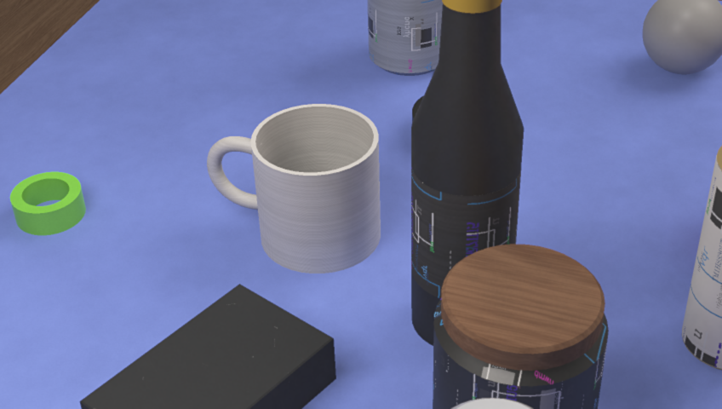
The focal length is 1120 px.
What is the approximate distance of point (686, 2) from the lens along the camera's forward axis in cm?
86.1

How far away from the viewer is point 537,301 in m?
0.55

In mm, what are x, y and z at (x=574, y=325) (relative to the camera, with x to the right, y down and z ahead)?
(102, 58, 534)

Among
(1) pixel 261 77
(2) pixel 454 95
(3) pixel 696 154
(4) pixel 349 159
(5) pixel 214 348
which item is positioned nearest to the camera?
(2) pixel 454 95

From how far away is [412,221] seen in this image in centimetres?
63.1

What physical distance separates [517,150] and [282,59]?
392 mm

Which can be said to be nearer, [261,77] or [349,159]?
[349,159]

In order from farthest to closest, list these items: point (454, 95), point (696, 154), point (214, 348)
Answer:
point (696, 154)
point (214, 348)
point (454, 95)

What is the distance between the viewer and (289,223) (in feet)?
2.29

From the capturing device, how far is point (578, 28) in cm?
96.6

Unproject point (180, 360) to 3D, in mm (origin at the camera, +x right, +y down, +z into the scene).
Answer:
(-99, 85, 612)

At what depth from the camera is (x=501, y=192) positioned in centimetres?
59.3

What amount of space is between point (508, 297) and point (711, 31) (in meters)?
0.40

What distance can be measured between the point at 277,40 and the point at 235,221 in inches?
9.90

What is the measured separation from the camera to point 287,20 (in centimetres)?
99.2

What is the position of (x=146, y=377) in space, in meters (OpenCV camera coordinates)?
(-0.115, 0.093, 0.603)

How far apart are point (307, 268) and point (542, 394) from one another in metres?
0.22

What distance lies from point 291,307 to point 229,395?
0.11 metres

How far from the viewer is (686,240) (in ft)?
2.41

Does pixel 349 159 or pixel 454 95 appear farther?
pixel 349 159

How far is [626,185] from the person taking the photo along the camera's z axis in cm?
78.4

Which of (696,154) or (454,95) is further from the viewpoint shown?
(696,154)

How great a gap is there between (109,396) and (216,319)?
0.252 feet
